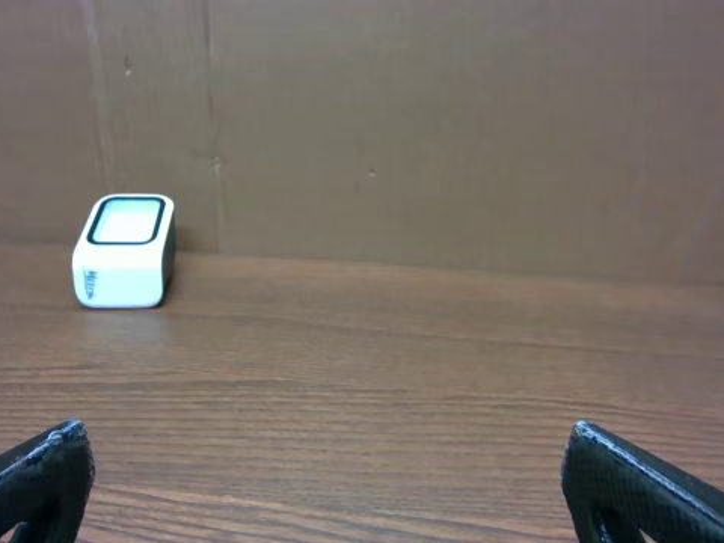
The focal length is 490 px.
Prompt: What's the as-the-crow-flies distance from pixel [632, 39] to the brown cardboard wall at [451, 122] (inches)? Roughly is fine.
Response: Approx. 8 inches.

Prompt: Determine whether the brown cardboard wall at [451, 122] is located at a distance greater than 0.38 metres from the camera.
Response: Yes.

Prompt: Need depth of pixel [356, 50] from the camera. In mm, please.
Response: Approx. 541 millimetres.

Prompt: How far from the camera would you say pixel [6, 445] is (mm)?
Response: Approx. 317 millimetres.

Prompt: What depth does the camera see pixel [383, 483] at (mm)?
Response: Approx. 319 millimetres.

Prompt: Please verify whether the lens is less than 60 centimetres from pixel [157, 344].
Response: Yes.

